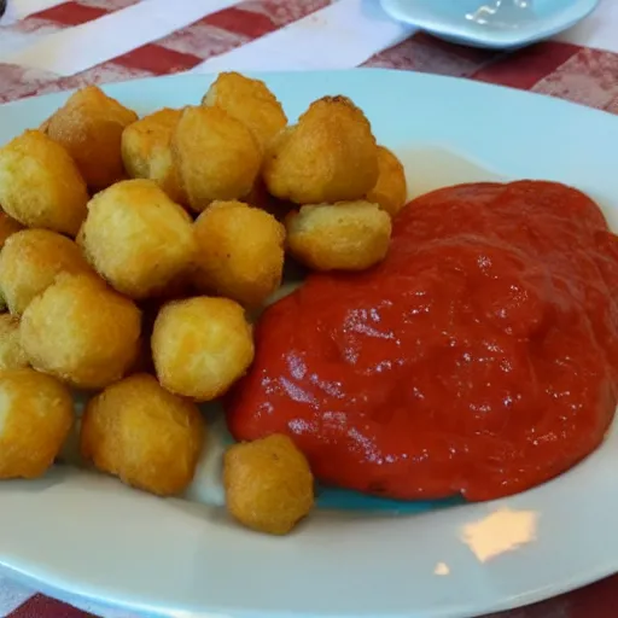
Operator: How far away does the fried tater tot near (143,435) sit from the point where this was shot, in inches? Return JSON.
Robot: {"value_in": 14.0}
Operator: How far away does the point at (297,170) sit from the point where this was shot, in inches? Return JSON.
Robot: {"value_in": 15.4}
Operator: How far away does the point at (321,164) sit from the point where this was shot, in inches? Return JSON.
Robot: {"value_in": 15.2}
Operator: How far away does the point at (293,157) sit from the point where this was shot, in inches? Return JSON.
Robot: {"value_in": 15.4}
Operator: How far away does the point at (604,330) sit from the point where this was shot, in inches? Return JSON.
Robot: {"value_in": 15.6}
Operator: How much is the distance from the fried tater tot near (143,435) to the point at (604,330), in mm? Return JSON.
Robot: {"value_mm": 136}
